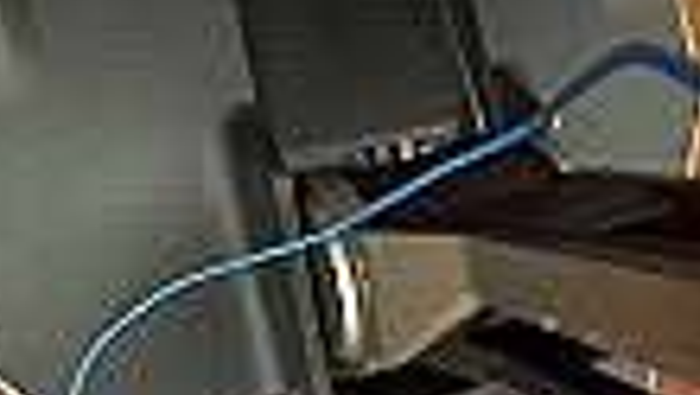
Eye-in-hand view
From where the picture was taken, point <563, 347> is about 24 cm away.
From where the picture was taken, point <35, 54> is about 36 cm away.
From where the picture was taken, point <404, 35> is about 46 cm away.
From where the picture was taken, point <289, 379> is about 37 cm away.
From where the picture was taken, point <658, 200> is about 25 cm away.
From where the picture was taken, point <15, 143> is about 35 cm away.
